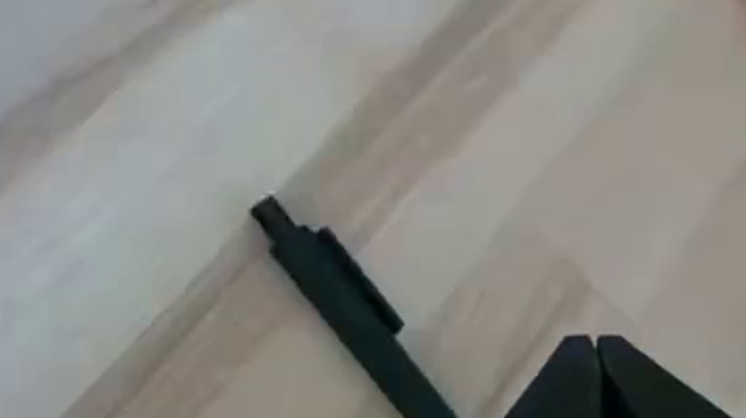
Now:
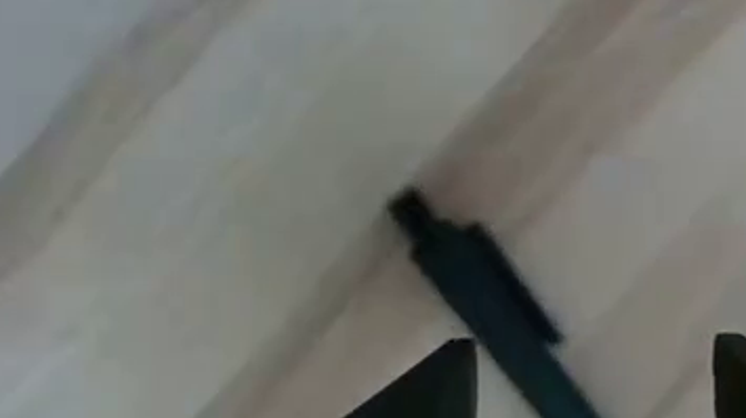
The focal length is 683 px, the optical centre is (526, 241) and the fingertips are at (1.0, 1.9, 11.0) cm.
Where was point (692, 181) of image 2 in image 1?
[492, 204]
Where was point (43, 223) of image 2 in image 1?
out of view
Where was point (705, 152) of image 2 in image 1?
[498, 183]
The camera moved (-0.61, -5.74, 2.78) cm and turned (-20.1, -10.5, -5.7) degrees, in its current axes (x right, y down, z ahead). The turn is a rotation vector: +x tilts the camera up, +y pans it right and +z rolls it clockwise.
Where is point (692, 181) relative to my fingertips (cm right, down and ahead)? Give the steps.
In image 1: (492, 204)
Lens distortion: small
Without the rotation = (492, 204) rotated by (20.1, 10.5, 5.7) degrees = (639, -51)
Shift in y = -51 − 181 = -232 px
Pixels from centre = -51 − 241 = -292 px
Depth = (focal length × move down − pixels from centre × move ahead) ÷ shift = (683 × (-5.74) − (-292) × 2.78) ÷ (-232) = (-3920.42 − (-811.76)) ÷ (-232) = -3108.66 ÷ (-232) = 13.4 cm
Right of the camera = (x − centre x) × depth ÷ focal length = (692 − 526) × 13.4 ÷ 683 = 3.3 cm
Down from the camera = (y − centre y) × depth ÷ focal length = (181 − 241) × 13.4 ÷ 683 = -1.2 cm
Offset = (right, down, depth) − fingertips = (3.3, -1.2, 13.4) − (1.0, 1.9, 11.0) = (2.3, -3.1, 2.4) cm
Would the fingertips close on that exact spot? no
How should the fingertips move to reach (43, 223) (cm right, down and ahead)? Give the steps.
In image 1: out of view, so can't triangulate
Depth by eye ≈ 10.8 cm
Right of the camera ≈ -7.8 cm
Down from the camera ≈ -0.3 cm
Offset = (right, down, depth) − fingertips = (-7.8, -0.3, 10.8) − (1.0, 1.9, 11.0) = (-8.8, -2.2, -0.2) cm
Would the fingertips close on that exact spot? no
